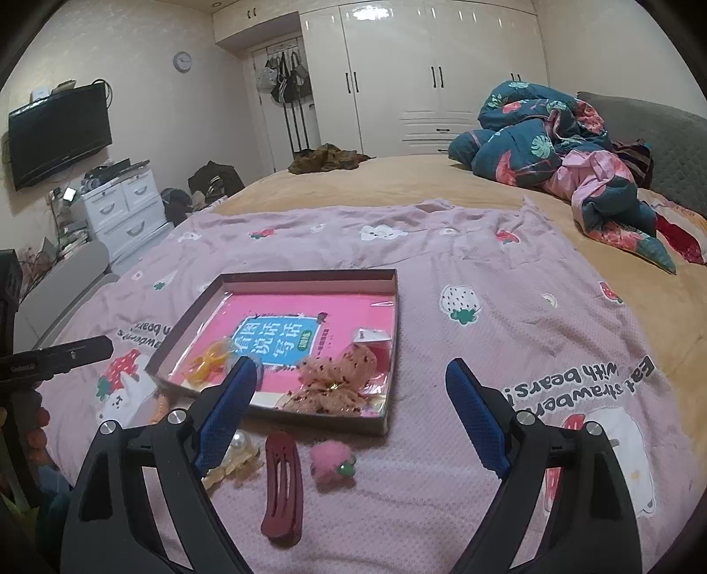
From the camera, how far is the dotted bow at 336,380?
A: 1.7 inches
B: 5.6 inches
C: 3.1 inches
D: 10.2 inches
D: 10.2 inches
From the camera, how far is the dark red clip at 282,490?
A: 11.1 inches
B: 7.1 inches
B: 7.1 inches
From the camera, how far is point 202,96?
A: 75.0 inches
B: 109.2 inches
A: 75.0 inches
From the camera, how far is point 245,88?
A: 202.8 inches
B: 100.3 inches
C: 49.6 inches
B: 100.3 inches
